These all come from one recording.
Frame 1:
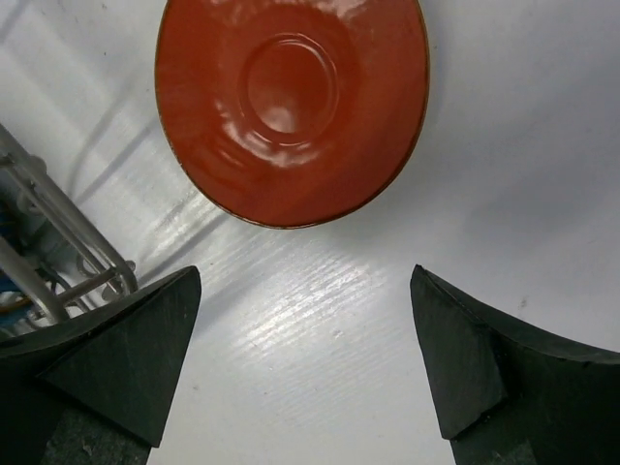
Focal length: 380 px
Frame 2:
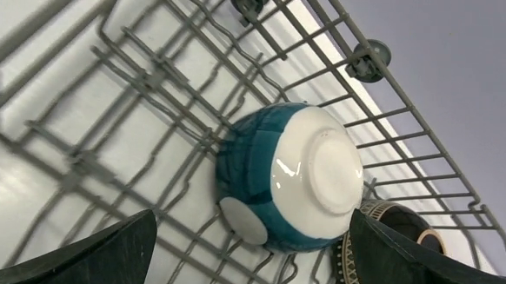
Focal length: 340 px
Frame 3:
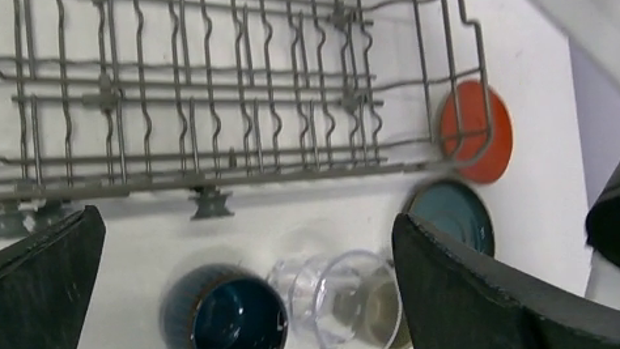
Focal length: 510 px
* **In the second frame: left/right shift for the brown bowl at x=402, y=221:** 127 mm to the right
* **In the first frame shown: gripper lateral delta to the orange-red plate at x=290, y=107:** 7 mm to the left
